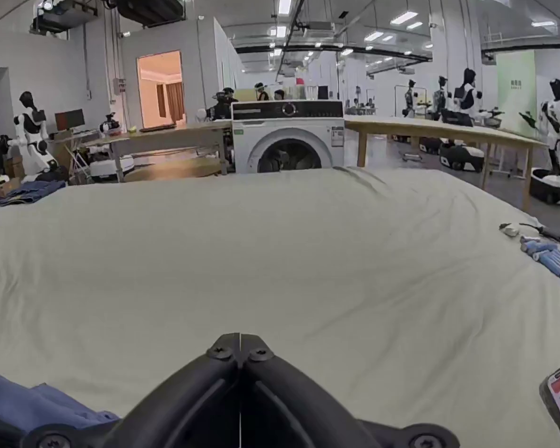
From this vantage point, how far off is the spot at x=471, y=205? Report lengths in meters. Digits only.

0.643

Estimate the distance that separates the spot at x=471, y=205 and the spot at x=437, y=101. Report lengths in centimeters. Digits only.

510.5

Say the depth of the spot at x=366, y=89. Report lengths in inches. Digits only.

269.9

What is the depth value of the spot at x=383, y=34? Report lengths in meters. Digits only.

6.455

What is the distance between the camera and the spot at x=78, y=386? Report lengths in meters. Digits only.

0.190

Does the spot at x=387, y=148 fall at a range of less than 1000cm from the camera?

yes

